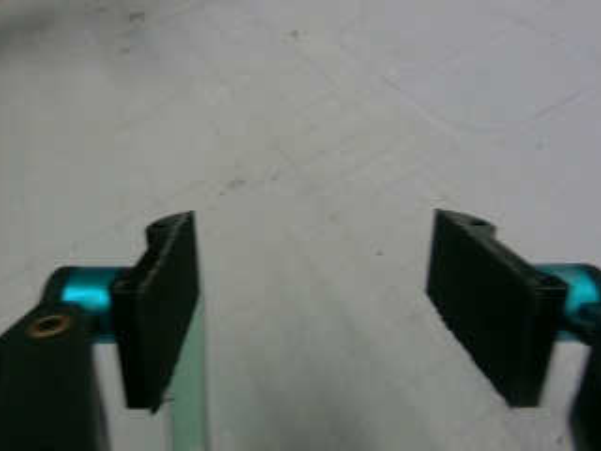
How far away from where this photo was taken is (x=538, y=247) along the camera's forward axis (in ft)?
0.554

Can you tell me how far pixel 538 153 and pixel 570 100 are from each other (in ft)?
0.144

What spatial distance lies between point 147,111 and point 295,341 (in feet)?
0.609

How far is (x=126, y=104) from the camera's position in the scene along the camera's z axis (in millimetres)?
268

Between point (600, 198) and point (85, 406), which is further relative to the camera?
point (600, 198)

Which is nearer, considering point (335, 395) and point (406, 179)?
point (335, 395)

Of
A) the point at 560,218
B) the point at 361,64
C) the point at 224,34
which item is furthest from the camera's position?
the point at 224,34

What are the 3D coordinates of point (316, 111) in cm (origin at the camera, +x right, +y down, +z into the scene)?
(0.9, -6.6, 23.7)

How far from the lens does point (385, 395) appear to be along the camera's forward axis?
5.58 inches

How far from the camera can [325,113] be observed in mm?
235

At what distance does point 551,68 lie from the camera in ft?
0.769

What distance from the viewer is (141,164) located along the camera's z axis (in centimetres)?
22.9

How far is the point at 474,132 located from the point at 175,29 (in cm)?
24.6

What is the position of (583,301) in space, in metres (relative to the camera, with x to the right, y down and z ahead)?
(0.047, 0.013, 0.072)

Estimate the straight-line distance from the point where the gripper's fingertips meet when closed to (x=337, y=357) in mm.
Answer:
58

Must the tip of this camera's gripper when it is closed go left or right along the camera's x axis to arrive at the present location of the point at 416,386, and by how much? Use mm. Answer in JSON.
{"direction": "right", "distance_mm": 38}

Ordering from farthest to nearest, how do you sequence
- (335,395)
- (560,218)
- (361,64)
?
(361,64) > (560,218) > (335,395)

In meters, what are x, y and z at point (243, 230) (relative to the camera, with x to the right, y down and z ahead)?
(-0.027, 0.002, 0.192)

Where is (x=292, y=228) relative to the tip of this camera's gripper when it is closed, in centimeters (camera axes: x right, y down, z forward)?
(-0.5, -0.5, 7.6)

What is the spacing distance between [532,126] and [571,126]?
1.7 cm

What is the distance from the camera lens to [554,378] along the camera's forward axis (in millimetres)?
135

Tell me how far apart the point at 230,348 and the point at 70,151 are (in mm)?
175

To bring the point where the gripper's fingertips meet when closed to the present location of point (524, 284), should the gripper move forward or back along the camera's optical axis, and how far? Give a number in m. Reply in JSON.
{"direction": "back", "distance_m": 0.043}

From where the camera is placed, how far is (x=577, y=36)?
24.8cm

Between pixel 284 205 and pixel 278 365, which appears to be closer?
pixel 278 365

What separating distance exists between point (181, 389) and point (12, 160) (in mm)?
201

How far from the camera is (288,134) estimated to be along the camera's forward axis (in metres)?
0.229
